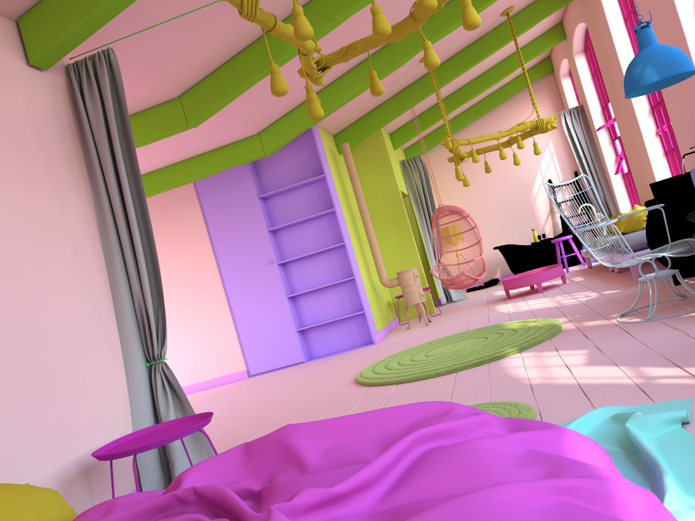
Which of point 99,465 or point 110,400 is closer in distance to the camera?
point 99,465

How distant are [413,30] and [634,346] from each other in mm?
2460

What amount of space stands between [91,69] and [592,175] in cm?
910

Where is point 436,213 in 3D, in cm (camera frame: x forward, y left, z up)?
(981, -138, 73)

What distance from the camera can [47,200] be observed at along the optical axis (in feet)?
11.7

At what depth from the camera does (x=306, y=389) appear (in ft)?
20.1

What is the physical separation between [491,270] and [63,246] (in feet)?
35.2

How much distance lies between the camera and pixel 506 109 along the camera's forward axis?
13.1m

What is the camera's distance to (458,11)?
23.4ft

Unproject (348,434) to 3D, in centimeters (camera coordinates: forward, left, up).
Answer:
(206, 0, -57)

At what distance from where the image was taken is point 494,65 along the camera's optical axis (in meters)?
11.0

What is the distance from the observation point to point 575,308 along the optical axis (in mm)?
6363

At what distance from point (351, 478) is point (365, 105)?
803 cm

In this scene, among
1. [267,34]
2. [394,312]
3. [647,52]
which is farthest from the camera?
[394,312]

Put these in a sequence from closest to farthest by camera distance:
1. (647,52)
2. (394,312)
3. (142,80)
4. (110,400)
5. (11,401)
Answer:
(11,401)
(110,400)
(647,52)
(142,80)
(394,312)

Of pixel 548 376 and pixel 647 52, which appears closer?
pixel 548 376

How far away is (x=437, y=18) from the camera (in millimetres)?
7182

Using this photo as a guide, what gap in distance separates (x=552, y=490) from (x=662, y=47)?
4.41m

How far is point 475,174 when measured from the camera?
13.3m

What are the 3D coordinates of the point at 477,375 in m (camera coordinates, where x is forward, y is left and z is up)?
(4.49, -0.93, -0.82)

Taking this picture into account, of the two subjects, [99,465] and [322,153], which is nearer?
[99,465]

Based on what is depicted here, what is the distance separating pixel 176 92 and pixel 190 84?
144mm

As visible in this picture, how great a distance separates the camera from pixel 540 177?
13.0m
